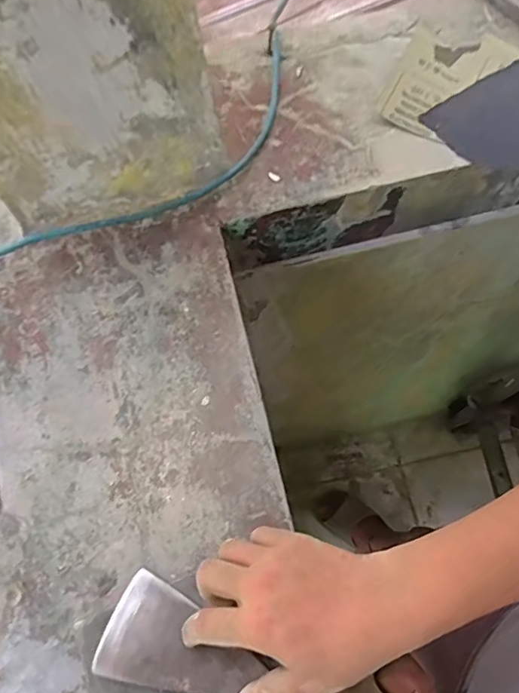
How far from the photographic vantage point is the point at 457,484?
1210mm

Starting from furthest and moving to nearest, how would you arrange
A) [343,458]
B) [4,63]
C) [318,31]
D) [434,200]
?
[343,458], [318,31], [434,200], [4,63]

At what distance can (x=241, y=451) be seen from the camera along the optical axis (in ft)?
1.26

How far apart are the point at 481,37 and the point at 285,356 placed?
47.5 centimetres

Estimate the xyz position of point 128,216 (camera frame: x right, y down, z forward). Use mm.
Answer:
(-118, -114, 495)

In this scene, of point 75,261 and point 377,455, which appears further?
point 377,455

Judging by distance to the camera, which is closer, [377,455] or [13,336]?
[13,336]

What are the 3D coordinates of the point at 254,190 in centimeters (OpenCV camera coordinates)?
(-0.3, -13.8, 49.2)

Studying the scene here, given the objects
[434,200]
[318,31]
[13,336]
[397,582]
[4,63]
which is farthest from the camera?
[318,31]

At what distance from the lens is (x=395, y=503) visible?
1.18m

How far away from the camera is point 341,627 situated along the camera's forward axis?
0.837ft

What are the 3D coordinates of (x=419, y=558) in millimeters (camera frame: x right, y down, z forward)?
(89, 118, 267)

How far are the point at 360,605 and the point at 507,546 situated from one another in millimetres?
87

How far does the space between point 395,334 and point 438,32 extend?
0.42 m

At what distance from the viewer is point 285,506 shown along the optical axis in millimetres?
366

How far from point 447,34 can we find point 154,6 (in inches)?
13.51

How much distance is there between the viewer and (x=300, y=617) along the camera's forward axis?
0.26m

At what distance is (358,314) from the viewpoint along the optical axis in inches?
30.50

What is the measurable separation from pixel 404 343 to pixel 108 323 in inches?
22.72

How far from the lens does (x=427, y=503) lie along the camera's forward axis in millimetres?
1186

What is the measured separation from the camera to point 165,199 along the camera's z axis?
501 mm

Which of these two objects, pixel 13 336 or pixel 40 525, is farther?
pixel 13 336

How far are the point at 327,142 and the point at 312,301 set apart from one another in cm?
23.9
